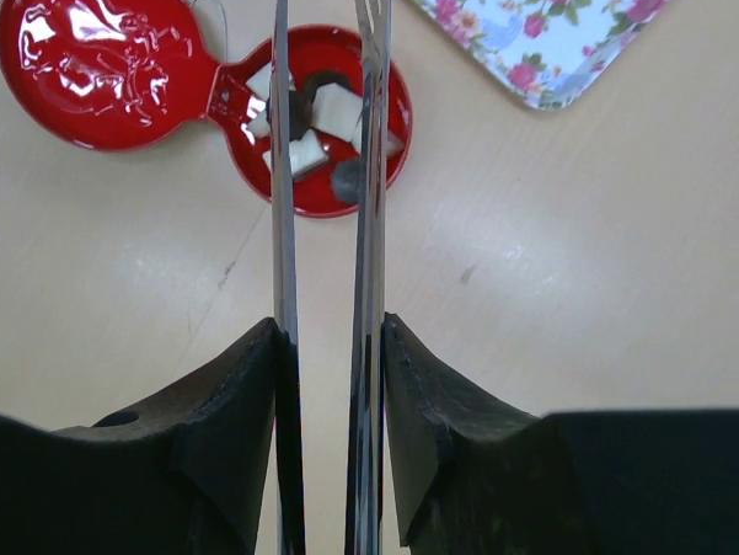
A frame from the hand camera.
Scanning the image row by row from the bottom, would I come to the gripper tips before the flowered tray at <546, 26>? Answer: yes
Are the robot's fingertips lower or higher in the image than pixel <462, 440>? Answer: higher
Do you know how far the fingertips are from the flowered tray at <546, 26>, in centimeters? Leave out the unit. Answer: 25.8
